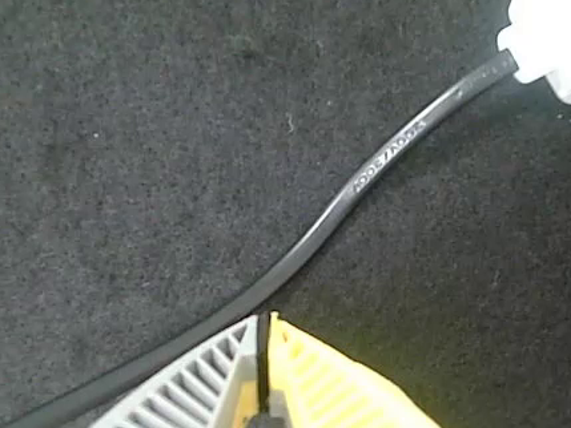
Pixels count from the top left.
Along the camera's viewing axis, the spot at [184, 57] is 14.4 cm out.
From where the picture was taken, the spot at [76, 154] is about 14.5 cm away.
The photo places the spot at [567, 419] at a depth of 12.5 cm.
